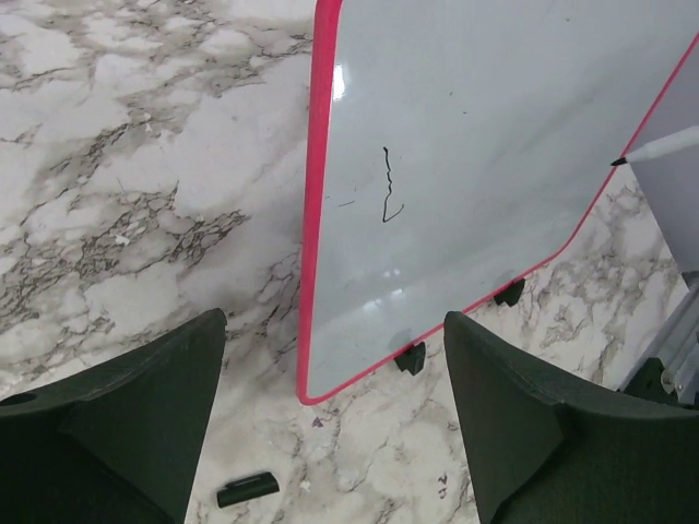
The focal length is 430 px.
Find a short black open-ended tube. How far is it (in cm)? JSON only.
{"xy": [256, 486], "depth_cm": 29.8}
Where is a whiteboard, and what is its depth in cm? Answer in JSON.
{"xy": [472, 120], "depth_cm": 20.6}
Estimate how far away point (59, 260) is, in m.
0.272
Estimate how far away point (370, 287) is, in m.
0.254
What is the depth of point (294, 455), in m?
0.322
